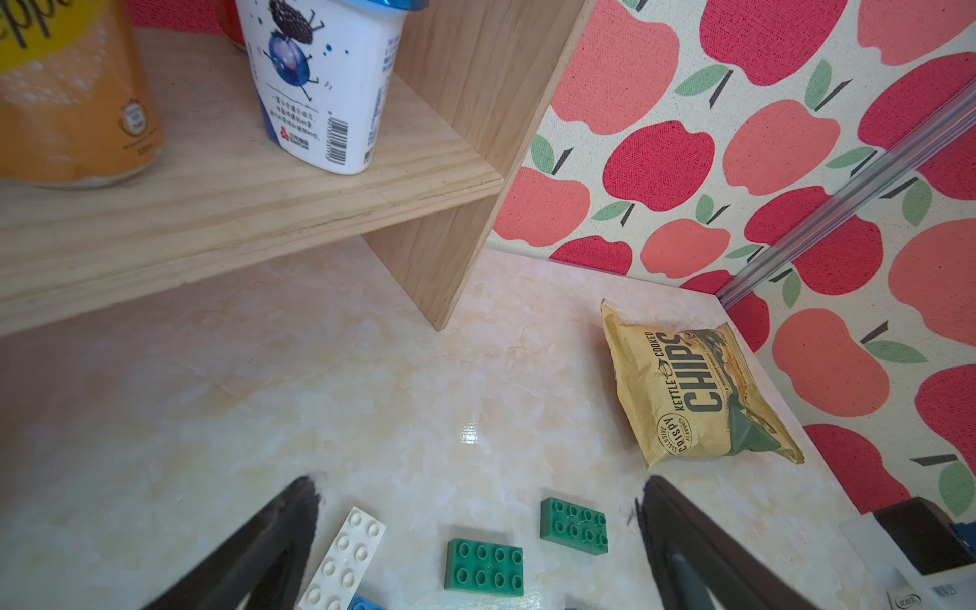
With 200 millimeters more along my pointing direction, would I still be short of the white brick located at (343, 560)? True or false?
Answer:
False
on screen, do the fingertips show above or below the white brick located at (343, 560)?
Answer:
Above
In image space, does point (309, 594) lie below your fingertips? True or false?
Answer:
True
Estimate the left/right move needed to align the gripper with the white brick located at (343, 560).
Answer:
Left: 10.3 centimeters
